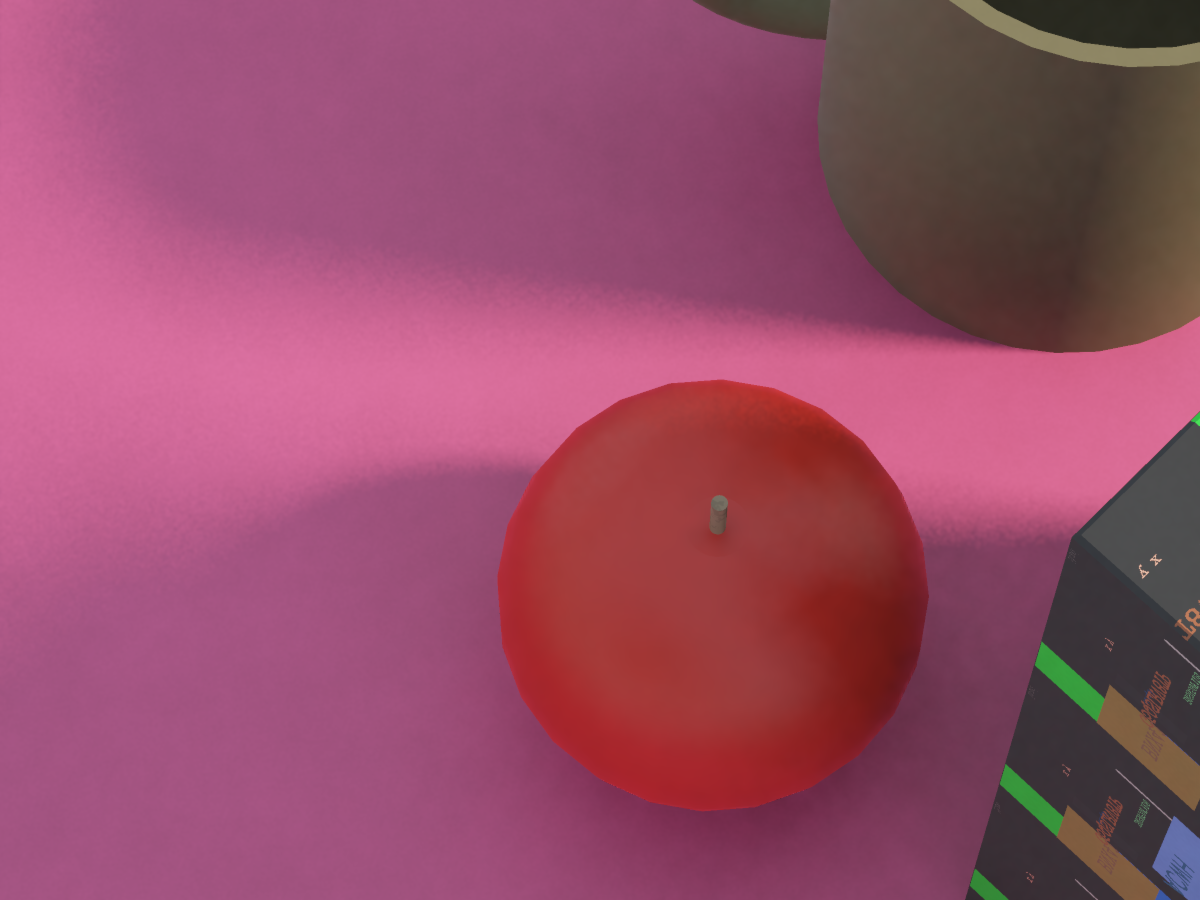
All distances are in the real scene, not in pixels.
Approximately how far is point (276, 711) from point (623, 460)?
0.084 metres

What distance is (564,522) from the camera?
685mm

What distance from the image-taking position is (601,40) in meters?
0.776

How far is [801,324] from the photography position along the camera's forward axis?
2.481 ft

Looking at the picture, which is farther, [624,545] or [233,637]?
[233,637]

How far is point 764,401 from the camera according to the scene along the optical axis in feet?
2.276

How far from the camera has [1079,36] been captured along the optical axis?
772mm

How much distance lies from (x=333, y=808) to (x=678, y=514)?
0.088 metres

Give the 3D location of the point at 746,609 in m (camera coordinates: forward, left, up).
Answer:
(0.673, -0.022, -0.024)

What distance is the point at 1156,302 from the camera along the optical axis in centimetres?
74.0

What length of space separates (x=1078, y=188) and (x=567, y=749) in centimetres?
11.8

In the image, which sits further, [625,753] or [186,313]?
[186,313]

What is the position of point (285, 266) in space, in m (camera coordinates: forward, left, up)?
(0.760, 0.054, 0.031)

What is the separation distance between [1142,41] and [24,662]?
0.219 m

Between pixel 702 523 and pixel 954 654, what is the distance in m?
0.076

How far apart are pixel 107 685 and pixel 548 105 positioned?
0.128m

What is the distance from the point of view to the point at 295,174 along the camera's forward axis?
76.6cm

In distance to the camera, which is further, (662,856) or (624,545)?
(662,856)

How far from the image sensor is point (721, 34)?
2.546 ft

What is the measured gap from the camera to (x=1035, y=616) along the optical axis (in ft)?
2.419

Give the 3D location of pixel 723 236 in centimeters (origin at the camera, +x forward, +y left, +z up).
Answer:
(76.2, -2.1, 3.6)
